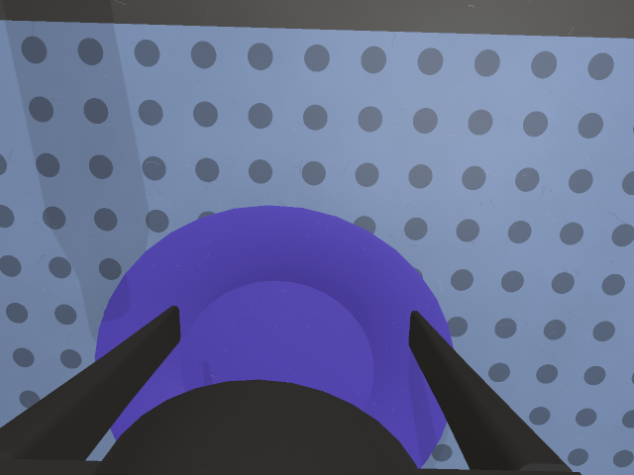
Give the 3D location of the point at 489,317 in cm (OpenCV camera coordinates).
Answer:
(9.0, 4.2, 18.6)

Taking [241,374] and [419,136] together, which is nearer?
[419,136]

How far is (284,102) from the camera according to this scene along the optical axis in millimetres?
166

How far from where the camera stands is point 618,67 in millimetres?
162

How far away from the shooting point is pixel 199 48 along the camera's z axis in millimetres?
162

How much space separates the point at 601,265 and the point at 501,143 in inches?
3.23

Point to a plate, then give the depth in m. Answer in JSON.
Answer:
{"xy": [284, 315], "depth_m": 0.183}

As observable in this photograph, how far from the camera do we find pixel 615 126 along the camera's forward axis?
6.57 inches

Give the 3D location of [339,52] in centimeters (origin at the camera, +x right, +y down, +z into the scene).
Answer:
(1.0, -8.4, 16.2)

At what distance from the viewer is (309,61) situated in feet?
0.533

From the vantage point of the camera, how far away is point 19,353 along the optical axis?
0.193 m

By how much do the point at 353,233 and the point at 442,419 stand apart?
4.24 inches

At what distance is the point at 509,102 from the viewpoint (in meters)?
0.165

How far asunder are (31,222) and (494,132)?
0.230m

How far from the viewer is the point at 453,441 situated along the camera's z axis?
0.201 meters

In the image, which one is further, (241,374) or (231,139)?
(241,374)

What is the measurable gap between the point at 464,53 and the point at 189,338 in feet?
0.628
